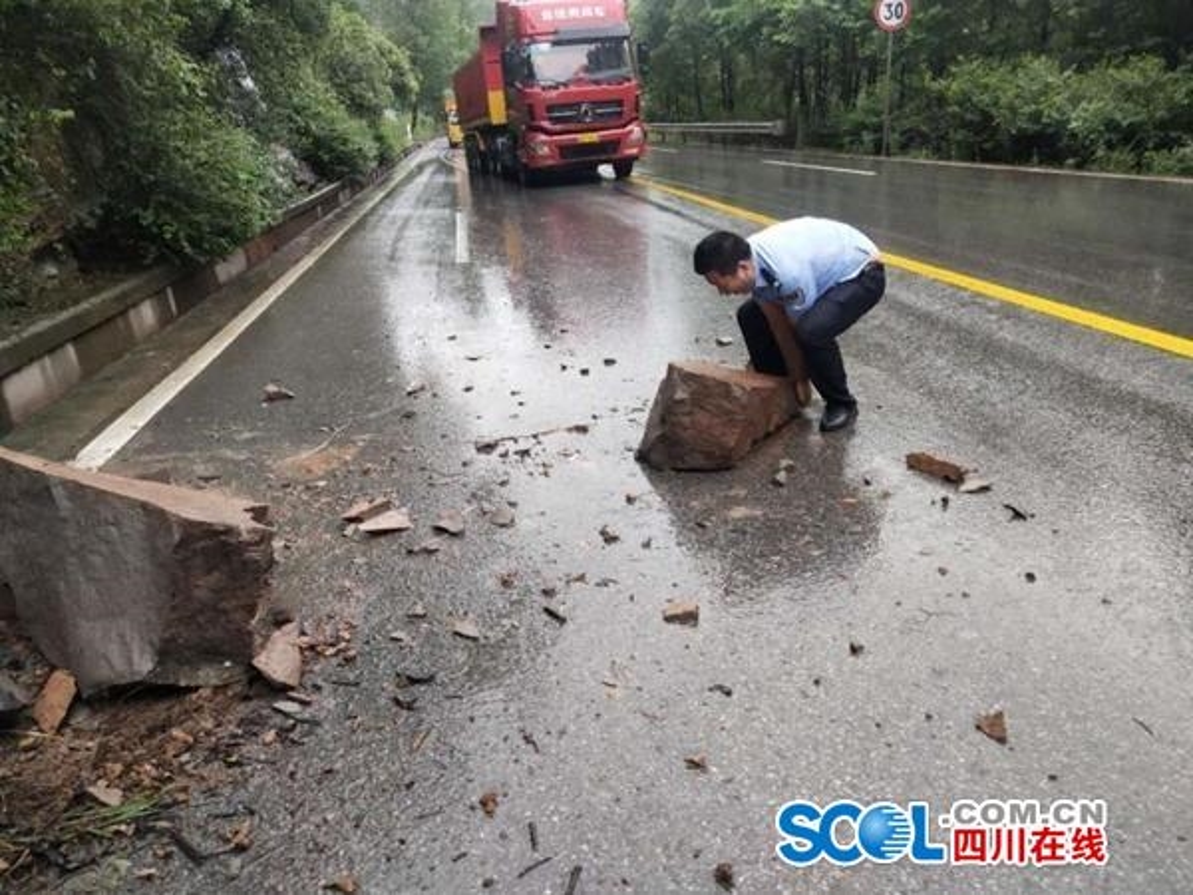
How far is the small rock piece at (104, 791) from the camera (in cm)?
230.9
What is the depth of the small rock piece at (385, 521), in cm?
376.0
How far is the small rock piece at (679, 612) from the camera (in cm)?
297.7
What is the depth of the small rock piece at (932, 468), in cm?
390.4
